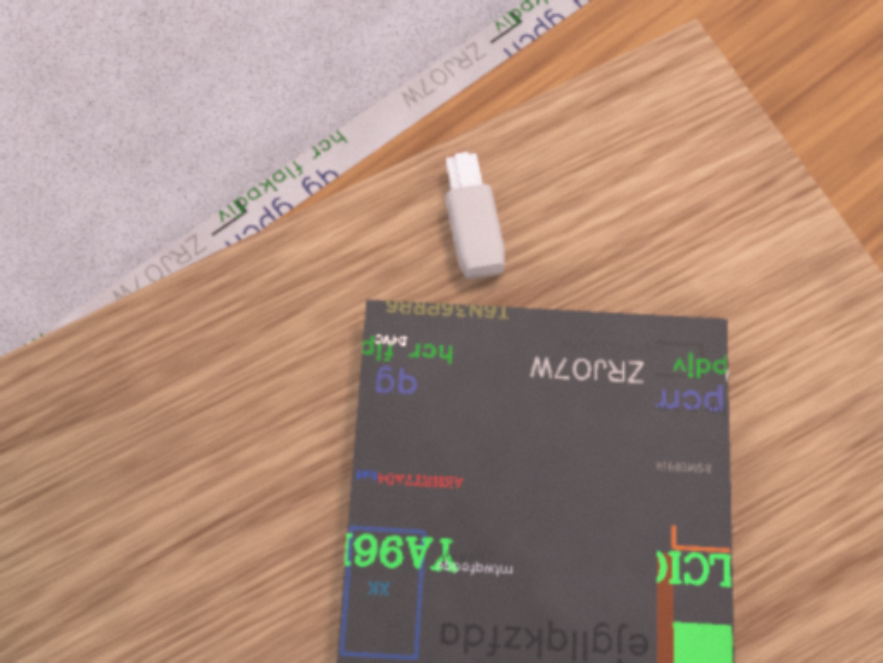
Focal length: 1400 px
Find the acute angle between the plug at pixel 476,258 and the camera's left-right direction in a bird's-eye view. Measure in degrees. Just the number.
80
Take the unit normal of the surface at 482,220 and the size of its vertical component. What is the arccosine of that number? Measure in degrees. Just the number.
1
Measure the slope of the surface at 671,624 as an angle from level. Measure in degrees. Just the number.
0
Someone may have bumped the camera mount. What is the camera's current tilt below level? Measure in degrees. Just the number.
68
